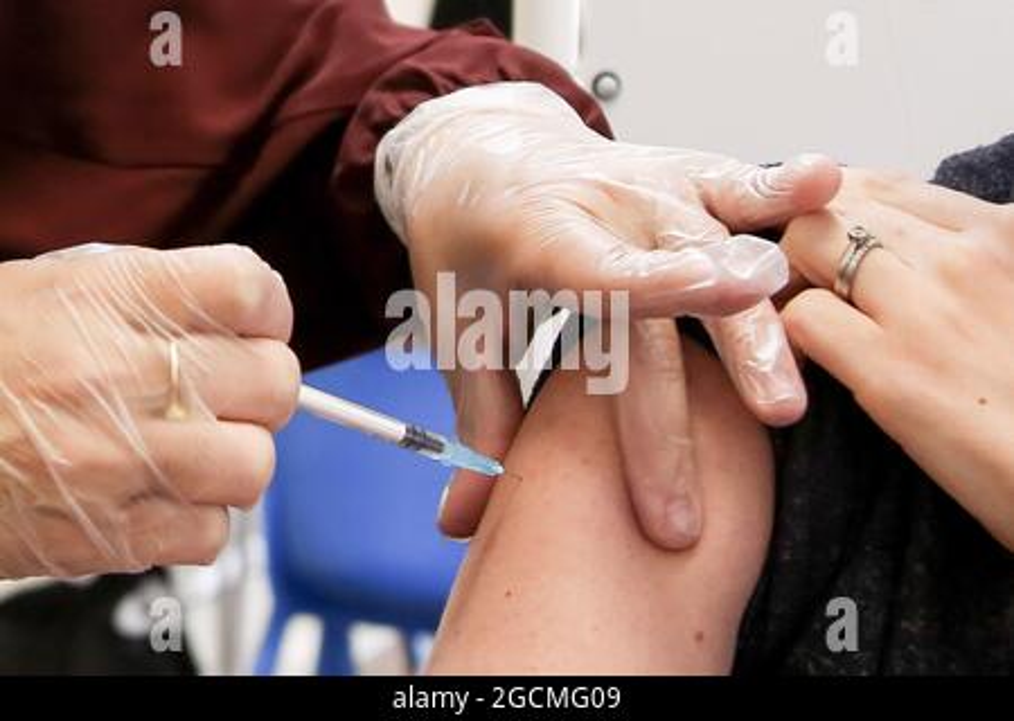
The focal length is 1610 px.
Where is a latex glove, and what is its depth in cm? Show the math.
Pixel: (598, 237)
Edge pixels: (417, 111), (787, 422)
Apparent size = √((787 − 417)² + (422 − 111)²) = 483 px
Physical size ≈ 14.7 cm
Distance from the camera = focal length × physical size / apparent size = 1610 × 14.7 / 483 = 49.0 cm
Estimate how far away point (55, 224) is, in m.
0.568
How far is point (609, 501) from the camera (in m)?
0.455
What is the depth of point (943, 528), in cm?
42.8
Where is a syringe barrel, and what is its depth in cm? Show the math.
Pixel: (352, 415)
Edge pixels: (300, 395), (404, 435)
Apparent size = √((404 − 300)² + (435 − 395)²) = 111 px
Physical size ≈ 3.1 cm
Distance from the camera = focal length × physical size / apparent size = 1610 × 3.1 / 111 = 45.0 cm
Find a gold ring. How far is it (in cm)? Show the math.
Pixel: (174, 386)
Edge pixels: (174, 341), (176, 420)
Apparent size = √((176 − 174)² + (420 − 341)²) = 79 px
Physical size ≈ 2.2 cm
Distance from the camera = focal length × physical size / apparent size = 1610 × 2.2 / 79 = 44.8 cm
